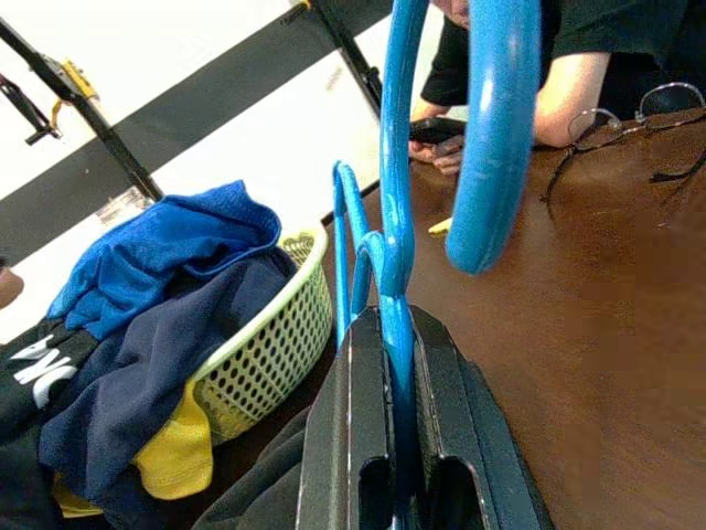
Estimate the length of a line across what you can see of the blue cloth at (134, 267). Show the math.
Physical size: about 19.5 cm
Edges: (48, 314), (254, 203)
Size in the image = sqrt((254 - 48)^2 + (314 - 203)^2) = 234 px
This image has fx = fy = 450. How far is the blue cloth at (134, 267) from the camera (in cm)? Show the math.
Depth = focal length * physical size / size in the image = 450 * 19.5 / 234 = 37.5 cm
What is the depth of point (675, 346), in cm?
21.5
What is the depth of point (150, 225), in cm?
35.5
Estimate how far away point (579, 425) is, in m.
0.207
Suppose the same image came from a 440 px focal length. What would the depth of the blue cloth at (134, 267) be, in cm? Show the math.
Depth = focal length * physical size / size in the image = 440 * 19.5 / 234 = 36.7 cm
